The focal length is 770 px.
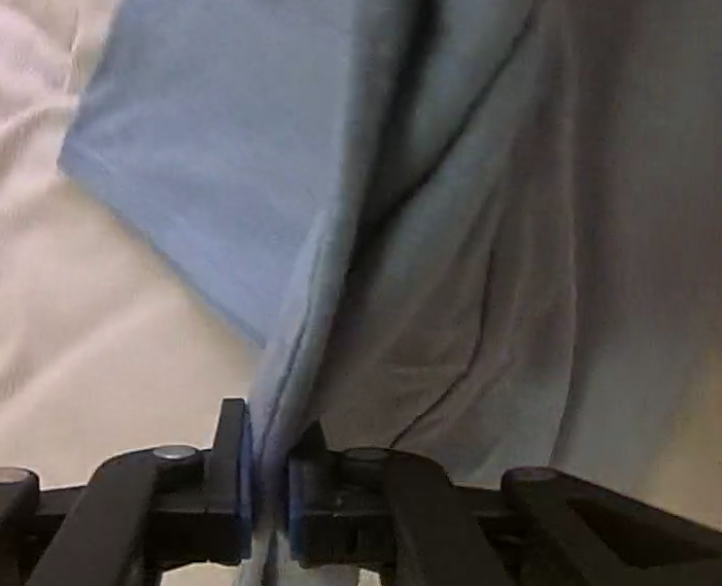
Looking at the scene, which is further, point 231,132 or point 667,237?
point 231,132

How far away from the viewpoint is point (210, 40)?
0.986 ft

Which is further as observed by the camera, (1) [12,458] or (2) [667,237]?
(1) [12,458]

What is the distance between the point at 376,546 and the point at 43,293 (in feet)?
0.990

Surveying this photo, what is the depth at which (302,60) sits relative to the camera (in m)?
0.281

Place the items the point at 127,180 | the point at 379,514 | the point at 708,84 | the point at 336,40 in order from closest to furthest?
the point at 379,514
the point at 708,84
the point at 336,40
the point at 127,180

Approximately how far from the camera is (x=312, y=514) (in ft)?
0.332

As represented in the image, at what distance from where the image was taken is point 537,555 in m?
0.084

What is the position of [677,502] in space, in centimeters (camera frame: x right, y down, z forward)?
(10.2, 6.7, 22.4)

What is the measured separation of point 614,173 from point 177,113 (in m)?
0.186

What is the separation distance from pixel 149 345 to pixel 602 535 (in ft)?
0.869

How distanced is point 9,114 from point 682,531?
38.6 cm

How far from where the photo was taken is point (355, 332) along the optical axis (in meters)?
0.129

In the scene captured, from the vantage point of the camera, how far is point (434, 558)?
77mm

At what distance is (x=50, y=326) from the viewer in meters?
0.353

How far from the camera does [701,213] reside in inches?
8.41

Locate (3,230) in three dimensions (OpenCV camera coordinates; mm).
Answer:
(-187, -31, 369)
